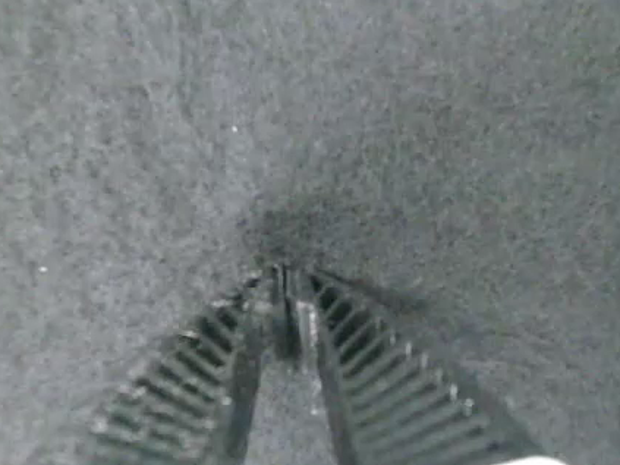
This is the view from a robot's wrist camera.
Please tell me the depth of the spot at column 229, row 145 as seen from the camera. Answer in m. 0.123 m.
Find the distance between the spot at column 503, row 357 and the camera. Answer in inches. 5.4 in.
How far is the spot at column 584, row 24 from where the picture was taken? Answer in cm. 11.6 cm.
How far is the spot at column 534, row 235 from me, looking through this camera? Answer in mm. 129 mm.
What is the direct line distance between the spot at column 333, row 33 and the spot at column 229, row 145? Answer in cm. 2.8 cm.
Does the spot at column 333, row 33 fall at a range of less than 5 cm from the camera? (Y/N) N.
